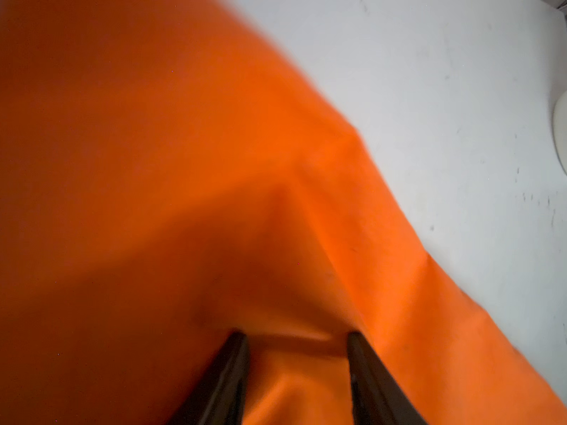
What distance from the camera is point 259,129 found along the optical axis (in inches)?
4.12

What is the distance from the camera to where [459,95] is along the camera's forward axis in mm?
181

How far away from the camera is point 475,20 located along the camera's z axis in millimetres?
202

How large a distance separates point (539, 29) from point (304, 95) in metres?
0.373

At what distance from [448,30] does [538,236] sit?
0.202 metres

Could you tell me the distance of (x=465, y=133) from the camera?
0.180 metres

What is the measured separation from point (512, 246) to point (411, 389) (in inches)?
6.27

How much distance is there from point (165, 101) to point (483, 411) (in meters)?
0.246

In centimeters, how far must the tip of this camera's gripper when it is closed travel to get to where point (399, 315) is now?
6.8

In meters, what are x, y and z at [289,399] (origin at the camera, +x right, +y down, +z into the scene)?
(0.003, 0.071, 0.098)

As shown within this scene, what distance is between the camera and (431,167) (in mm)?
158

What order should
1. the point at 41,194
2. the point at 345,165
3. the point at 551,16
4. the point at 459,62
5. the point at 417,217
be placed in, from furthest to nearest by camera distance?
the point at 551,16 → the point at 459,62 → the point at 417,217 → the point at 345,165 → the point at 41,194

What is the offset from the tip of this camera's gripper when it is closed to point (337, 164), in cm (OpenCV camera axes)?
(2.2, -7.2, 2.5)

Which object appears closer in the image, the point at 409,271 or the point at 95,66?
the point at 95,66

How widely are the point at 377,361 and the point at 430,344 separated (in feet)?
0.289

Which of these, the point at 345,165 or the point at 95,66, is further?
the point at 345,165

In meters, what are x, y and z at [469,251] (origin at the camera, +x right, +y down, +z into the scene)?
(0.139, 0.027, 0.169)

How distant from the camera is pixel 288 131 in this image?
11.0cm

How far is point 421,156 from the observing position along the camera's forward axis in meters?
0.155

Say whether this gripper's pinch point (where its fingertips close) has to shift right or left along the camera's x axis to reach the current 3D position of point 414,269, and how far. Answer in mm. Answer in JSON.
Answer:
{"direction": "right", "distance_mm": 72}

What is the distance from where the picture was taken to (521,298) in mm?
195

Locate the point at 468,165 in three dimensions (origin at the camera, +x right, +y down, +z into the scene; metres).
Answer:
(0.146, -0.035, 0.178)

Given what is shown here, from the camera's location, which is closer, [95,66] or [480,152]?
[95,66]

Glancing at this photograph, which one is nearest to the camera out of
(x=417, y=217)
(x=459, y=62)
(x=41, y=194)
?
(x=41, y=194)

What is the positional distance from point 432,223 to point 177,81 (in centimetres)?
16.2

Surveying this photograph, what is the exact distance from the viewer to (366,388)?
6.9 cm

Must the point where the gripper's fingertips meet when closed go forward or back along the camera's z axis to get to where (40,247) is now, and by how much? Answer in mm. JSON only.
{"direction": "back", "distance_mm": 18}
